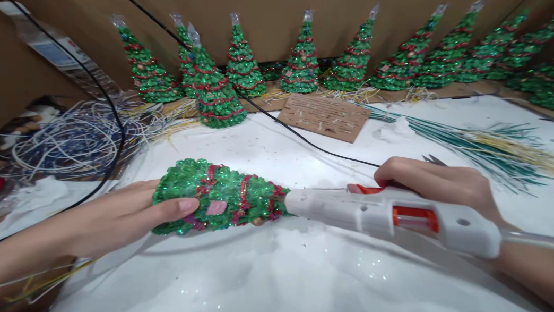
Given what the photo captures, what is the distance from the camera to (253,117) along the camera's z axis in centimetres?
36.3

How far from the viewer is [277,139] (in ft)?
1.030

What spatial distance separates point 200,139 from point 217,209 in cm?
21.8

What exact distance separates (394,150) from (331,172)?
134mm

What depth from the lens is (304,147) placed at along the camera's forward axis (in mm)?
298

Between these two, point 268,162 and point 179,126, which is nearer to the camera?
point 268,162

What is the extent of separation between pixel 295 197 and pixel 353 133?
240mm

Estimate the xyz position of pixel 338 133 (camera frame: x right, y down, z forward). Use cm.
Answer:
(11.6, -5.8, 31.6)

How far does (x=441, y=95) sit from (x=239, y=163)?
53.8cm

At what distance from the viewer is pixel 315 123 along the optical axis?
0.330 m

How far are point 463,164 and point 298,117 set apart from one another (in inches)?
11.19

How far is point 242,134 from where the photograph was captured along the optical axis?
32.4cm

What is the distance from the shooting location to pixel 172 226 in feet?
0.470

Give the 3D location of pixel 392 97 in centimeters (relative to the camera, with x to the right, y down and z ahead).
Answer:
(28.0, -19.1, 40.4)

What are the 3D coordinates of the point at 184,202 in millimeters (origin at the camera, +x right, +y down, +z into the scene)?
(-73, 48, 131)

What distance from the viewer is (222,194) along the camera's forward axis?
0.514 ft

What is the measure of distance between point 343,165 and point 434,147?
0.558 feet

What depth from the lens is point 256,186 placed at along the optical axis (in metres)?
0.176

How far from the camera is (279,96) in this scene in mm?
400
